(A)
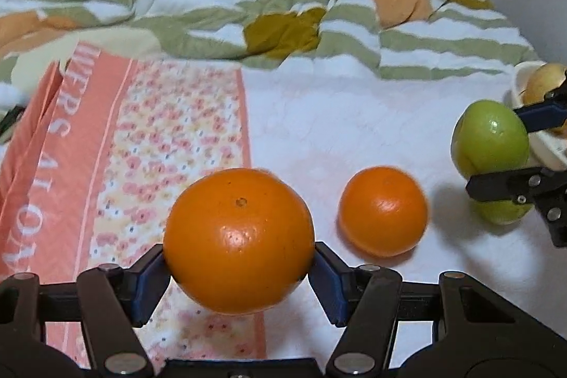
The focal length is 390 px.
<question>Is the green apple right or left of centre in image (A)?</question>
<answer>right</answer>
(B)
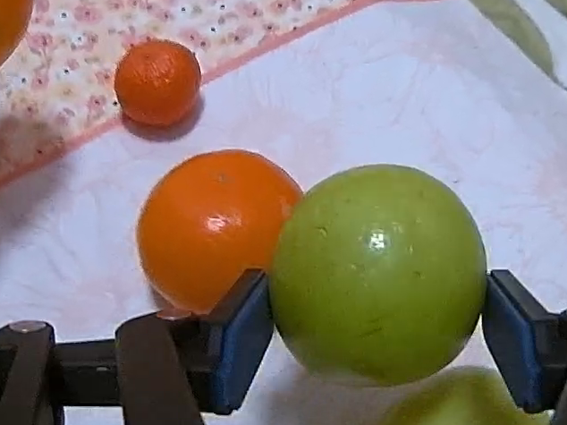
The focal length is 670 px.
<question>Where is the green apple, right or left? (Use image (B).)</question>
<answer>right</answer>
